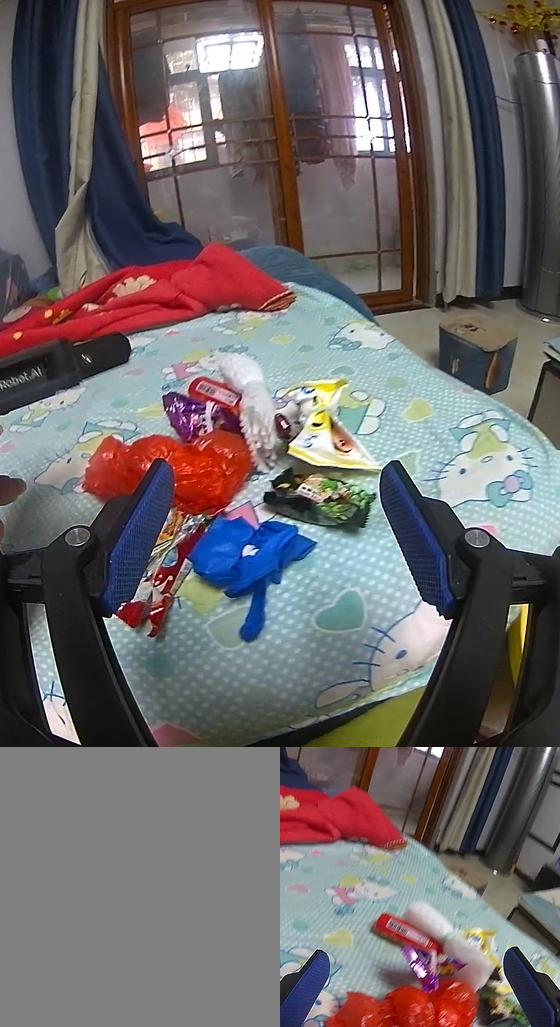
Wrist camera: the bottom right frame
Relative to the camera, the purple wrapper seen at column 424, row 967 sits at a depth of 0.191m.
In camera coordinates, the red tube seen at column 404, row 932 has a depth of 0.261m.
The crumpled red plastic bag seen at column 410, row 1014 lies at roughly 0.150m from the camera.
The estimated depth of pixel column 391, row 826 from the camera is 0.493m.
